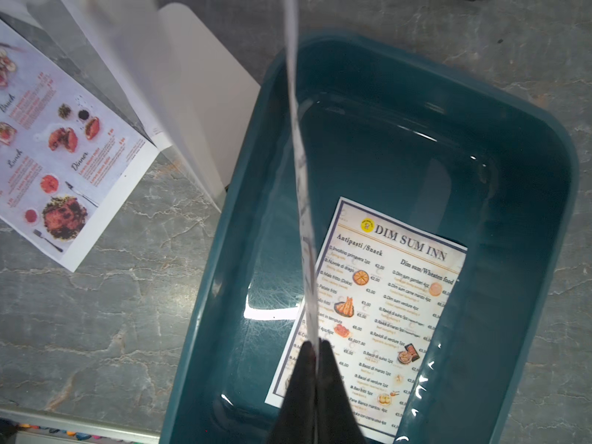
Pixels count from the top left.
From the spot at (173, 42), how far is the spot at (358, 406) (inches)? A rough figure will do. Estimated: 15 in.
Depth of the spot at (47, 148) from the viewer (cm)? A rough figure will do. Roughly 25 cm from the viewpoint.
